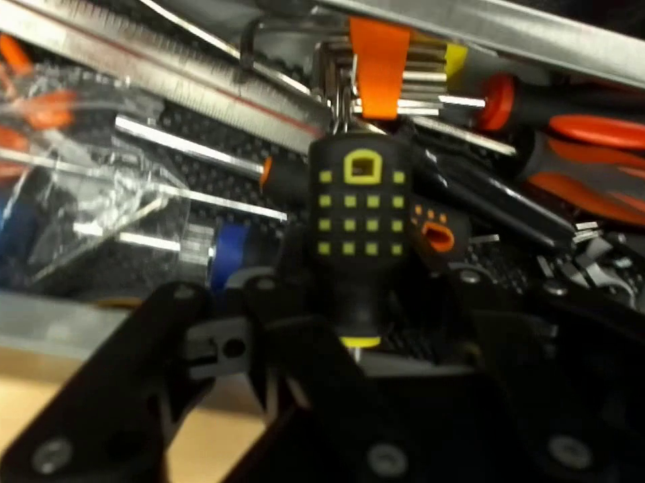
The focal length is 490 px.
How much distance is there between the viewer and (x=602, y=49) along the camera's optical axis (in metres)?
0.26

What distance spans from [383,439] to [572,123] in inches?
9.74

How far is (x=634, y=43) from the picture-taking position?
255 millimetres

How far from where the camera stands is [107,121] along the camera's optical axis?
0.27 m

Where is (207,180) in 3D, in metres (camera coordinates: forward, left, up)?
(0.282, 0.067, 0.035)

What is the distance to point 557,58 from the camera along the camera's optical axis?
10.10 inches

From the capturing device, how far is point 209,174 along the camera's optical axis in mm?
282

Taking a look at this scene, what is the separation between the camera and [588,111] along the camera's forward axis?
0.27m

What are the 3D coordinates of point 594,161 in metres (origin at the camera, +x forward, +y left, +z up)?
(0.268, -0.140, 0.042)

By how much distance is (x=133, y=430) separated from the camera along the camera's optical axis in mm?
76

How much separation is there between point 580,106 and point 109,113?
9.95 inches

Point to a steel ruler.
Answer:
[173,70]

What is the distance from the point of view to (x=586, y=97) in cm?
27.1

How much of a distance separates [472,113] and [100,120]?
0.675 ft
